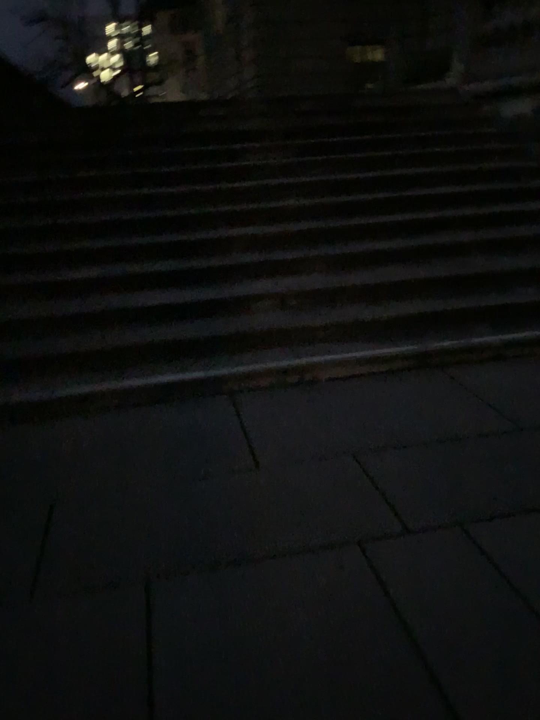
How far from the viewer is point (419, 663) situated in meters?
1.62

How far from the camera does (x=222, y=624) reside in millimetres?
1760

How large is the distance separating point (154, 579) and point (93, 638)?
0.91ft

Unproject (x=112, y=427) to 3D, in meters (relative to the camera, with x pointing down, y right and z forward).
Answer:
(0.38, -0.80, 3.04)

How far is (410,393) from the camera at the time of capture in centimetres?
334

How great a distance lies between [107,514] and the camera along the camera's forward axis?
229cm

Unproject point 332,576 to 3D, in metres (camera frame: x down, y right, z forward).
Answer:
(0.73, 0.21, 1.94)

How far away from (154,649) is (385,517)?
0.97 m

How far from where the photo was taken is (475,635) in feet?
5.57

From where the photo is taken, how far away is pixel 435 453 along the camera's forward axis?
2.68m

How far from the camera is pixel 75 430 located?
3.02 meters

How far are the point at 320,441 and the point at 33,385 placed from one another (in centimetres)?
167

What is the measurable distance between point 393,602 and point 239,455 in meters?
1.06

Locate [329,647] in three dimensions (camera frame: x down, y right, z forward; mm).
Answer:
(831, 170, 1677)

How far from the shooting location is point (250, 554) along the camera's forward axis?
2.06 meters

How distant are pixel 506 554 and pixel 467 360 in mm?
1879

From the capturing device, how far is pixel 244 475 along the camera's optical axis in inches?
100

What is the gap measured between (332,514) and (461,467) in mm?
669

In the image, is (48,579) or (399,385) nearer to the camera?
(48,579)
